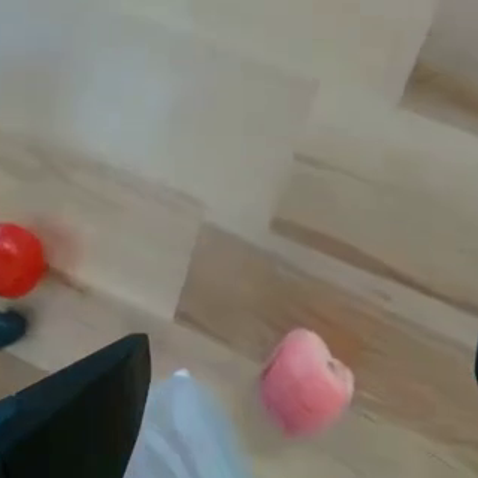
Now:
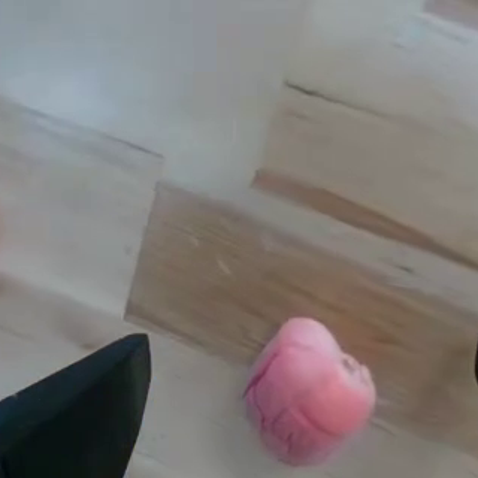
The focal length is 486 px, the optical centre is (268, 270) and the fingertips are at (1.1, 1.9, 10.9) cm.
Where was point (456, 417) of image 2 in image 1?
[421, 410]
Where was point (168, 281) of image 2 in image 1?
[207, 296]
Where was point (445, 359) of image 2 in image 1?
[413, 365]
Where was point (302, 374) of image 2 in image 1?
[296, 370]
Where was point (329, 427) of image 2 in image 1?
[314, 411]
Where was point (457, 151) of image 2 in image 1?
[425, 210]
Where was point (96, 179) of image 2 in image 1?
[156, 219]
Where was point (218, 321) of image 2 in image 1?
[242, 327]
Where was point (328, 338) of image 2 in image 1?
[320, 344]
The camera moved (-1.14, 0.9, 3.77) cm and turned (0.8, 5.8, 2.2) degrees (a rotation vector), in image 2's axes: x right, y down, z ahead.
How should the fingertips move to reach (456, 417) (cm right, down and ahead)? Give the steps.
Same point in image 1: (421, 410)
Lens distortion: small
Corrected for the turn = (421, 410) rotated by (-0.8, -5.8, -2.2) degrees = (374, 409)
Shift in x = 374 - 456 = -82 px
Pixels from centre = 374 - 268 = 106 px
Depth = (focal length * move right - pixels from centre * move ahead) / shift = (486 * (-1.14) - 106 * 3.77) / (-82) = (-554.04 - 399.62) / (-82) = -953.66 / (-82) = 11.6 cm
Right of the camera = (x - centre x) * depth / focal length = (456 - 268) * 11.6 / 486 = 4.5 cm
Down from the camera = (y - centre y) * depth / focal length = (417 - 270) * 11.6 / 486 = 3.5 cm
From the fingertips = (right, down, depth) - fingertips = (4.5, 3.5, 11.6) - (1.1, 1.9, 10.9) = (3.4, 1.6, 0.7) cm
Between the fingers? no
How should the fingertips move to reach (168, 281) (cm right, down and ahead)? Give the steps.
Same point in image 1: (207, 296)
Lens distortion: small
Corrected for the turn = (207, 296) rotated by (-0.8, -5.8, -2.2) degrees = (157, 307)
Shift in y = 307 - 281 = 26 px
Pixels from centre = 307 - 270 = 37 px
Depth = (focal length * move down - pixels from centre * move ahead) / shift = (486 * 0.9 - 37 * 3.77) / 26 = (437.4 - 139.49) / 26 = 297.91 / 26 = 11.5 cm
Right of the camera = (x - centre x) * depth / focal length = (168 - 268) * 11.5 / 486 = -2.4 cm
Down from the camera = (y - centre y) * depth / focal length = (281 - 270) * 11.5 / 486 = 0.3 cm
From the fingertips = (right, down, depth) - fingertips = (-2.4, 0.3, 11.5) - (1.1, 1.9, 10.9) = (-3.5, -1.6, 0.6) cm
Between the fingers? maybe
